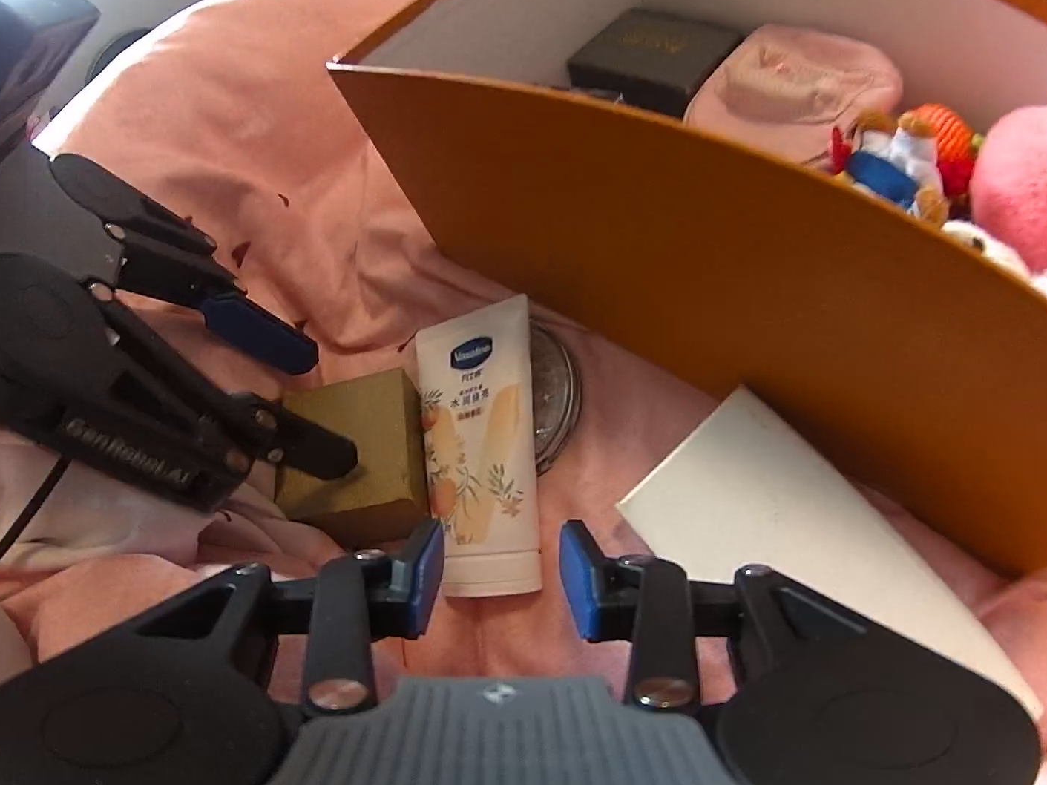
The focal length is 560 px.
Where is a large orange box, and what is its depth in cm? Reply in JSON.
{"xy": [736, 257], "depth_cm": 13.0}
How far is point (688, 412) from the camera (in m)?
0.201
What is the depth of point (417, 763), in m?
0.045
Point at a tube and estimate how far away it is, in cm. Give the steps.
Position in the image: (481, 452)
Edges: (469, 313), (483, 597)
Apparent size = √((483 − 469)² + (597 − 313)²) = 284 px
Actual size ≈ 11.4 cm
Distance from the camera = focal length × actual size / apparent size = 560 × 11.4 / 284 = 22.5 cm
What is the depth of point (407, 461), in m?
0.199
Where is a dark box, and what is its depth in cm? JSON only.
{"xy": [654, 52], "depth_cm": 24.4}
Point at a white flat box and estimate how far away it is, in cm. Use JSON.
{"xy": [792, 516], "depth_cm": 14.8}
